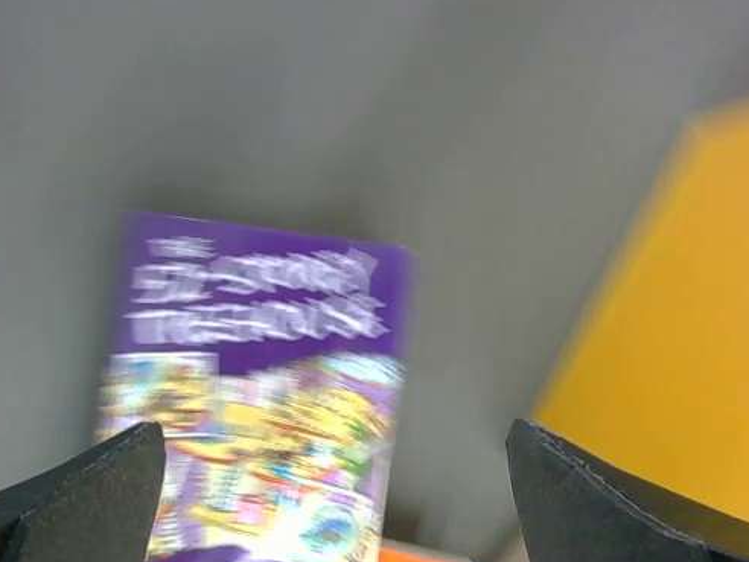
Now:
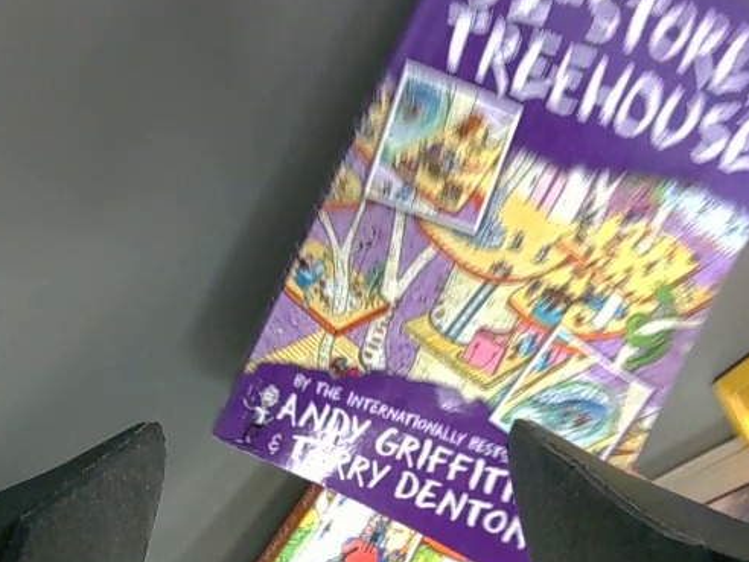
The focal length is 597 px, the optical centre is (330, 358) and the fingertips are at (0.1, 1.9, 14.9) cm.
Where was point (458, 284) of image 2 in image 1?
[213, 472]
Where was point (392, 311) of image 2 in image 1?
[177, 506]
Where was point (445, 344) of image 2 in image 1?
[221, 516]
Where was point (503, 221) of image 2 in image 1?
[227, 420]
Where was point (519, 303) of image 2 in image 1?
[261, 470]
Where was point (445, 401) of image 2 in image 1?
[236, 556]
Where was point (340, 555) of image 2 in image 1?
out of view
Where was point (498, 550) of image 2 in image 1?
out of view
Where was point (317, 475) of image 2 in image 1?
out of view
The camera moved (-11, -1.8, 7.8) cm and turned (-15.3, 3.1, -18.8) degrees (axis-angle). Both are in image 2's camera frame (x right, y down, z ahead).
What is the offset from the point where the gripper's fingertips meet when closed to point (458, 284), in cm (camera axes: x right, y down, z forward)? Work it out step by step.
In image 1: (213, 472)
Lens distortion: small
Without the rotation = (213, 472) rotated by (15.3, -3.1, 18.8) degrees = (176, 265)
Disparity in x = 176 - 458 = -282 px
Pixels from centre = 176 - 330 = -154 px
Depth = (focal length * move right - pixels from centre * move ahead) / disparity = (597 * (-11) - (-154) * 7.8) / (-282) = (-6567 - (-1201.2)) / (-282) = -5365.8 / (-282) = 19.0 cm
Right of the camera = (x - centre x) * depth / focal length = (458 - 330) * 19.0 / 597 = 4.1 cm
Down from the camera = (y - centre y) * depth / focal length = (284 - 358) * 19.0 / 597 = -2.4 cm
Offset = (right, down, depth) - fingertips = (4.1, -2.4, 19.0) - (0.1, 1.9, 14.9) = (4.0, -4.3, 4.1) cm
Between the fingers? no
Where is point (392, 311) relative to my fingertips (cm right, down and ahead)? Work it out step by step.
In image 1: (177, 506)
Lens distortion: small
Without the rotation = (177, 506) rotated by (15.3, -3.1, 18.8) degrees = (132, 286)
Disparity in x = 132 - 392 = -260 px
Pixels from centre = 132 - 330 = -198 px
Depth = (focal length * move right - pixels from centre * move ahead) / disparity = (597 * (-11) - (-198) * 7.8) / (-260) = (-6567 - (-1544.4)) / (-260) = -5022.6 / (-260) = 19.3 cm
Right of the camera = (x - centre x) * depth / focal length = (392 - 330) * 19.3 / 597 = 2.0 cm
Down from the camera = (y - centre y) * depth / focal length = (311 - 358) * 19.3 / 597 = -1.5 cm
Offset = (right, down, depth) - fingertips = (2.0, -1.5, 19.3) - (0.1, 1.9, 14.9) = (1.9, -3.4, 4.4) cm
Between the fingers? no
